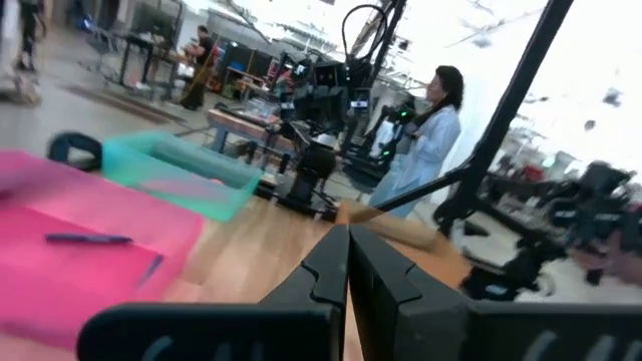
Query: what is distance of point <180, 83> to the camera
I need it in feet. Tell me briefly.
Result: Point <180, 83> appears at a camera distance of 15 feet.
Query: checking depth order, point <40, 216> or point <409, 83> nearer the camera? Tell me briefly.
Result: Point <40, 216> and point <409, 83> differ in depth, and the closer of them is point <40, 216>.
